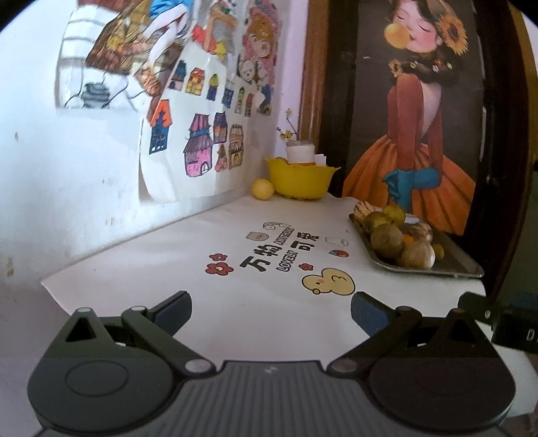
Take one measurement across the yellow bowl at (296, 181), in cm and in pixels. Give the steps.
Physical span ≈ 16.9 cm
Edges: (269, 174), (329, 185)
Span in pixels = √((329 − 269)² + (185 − 174)²) = 61 px
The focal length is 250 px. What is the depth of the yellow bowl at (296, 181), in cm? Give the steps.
Depth = focal length × physical span / span in pixels = 250 × 16.9 / 61 = 69.3 cm
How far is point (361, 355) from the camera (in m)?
0.062
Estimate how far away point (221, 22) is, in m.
0.345
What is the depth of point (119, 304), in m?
0.185
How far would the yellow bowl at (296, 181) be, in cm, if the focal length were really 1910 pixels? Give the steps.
Depth = focal length × physical span / span in pixels = 1910 × 16.9 / 61 = 529.2 cm
